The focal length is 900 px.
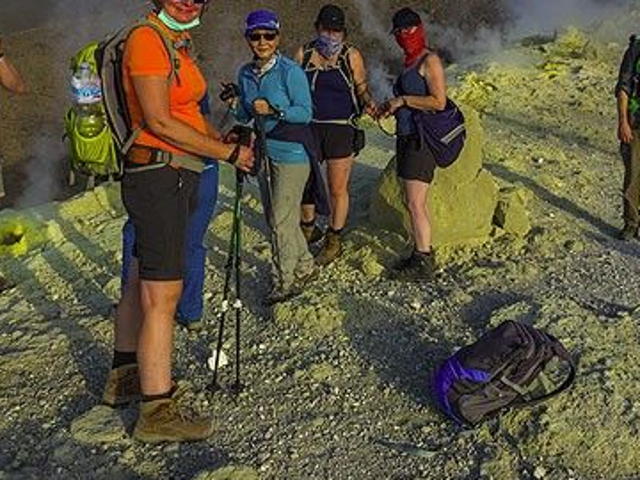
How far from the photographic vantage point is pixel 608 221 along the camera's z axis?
6.80 meters

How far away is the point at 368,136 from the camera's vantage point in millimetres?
8808

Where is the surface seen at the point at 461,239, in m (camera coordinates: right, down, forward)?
(0.94, -0.01, 5.89)

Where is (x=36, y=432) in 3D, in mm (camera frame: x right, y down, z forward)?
(-1232, 837, 4145)

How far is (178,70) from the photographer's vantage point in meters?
3.60

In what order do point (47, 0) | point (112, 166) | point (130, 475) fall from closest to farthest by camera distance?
point (130, 475)
point (112, 166)
point (47, 0)

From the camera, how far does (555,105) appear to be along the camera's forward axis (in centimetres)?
1001

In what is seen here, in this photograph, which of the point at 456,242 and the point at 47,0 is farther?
the point at 47,0

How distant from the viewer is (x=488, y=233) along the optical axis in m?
5.99

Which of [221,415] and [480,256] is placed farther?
[480,256]

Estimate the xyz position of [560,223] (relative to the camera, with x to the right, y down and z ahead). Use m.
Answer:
(1.78, -0.12, 6.53)

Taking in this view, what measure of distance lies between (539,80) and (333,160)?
6054 millimetres

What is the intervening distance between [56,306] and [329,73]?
216 centimetres

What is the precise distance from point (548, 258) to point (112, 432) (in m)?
3.02

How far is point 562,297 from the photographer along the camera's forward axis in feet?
15.8

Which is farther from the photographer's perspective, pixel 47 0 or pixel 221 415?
pixel 47 0

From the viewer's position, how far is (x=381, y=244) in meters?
5.96

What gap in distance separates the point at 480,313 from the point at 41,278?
9.60 feet

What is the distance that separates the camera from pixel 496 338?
403 centimetres

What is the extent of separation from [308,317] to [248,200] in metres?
2.40

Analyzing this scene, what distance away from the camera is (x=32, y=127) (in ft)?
60.3

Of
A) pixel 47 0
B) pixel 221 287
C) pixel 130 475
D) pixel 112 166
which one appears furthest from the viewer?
pixel 47 0

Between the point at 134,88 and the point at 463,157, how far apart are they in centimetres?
305
